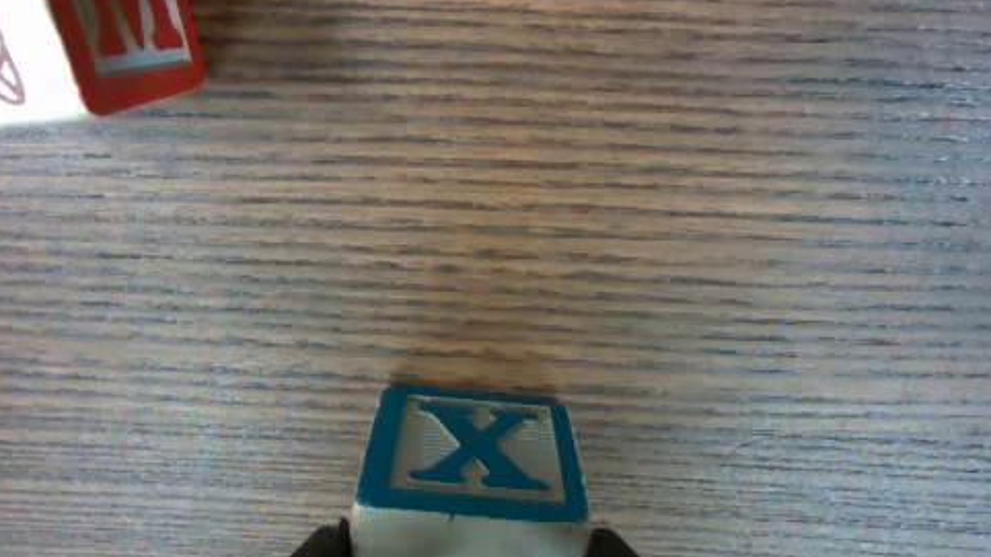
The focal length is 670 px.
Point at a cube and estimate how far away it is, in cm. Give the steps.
Location: (469, 502)
Edge pixels: (353, 527), (584, 545)
Size in pixels = √((584 − 353)² + (545 − 527)²) = 232 px
Actual size ≈ 3.0 cm
Distance from the camera = focal length × actual size ÷ size in pixels = 670 × 3.0 ÷ 232 = 8.7 cm
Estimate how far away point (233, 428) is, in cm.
11.2
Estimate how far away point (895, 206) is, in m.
0.094
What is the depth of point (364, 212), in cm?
9.6
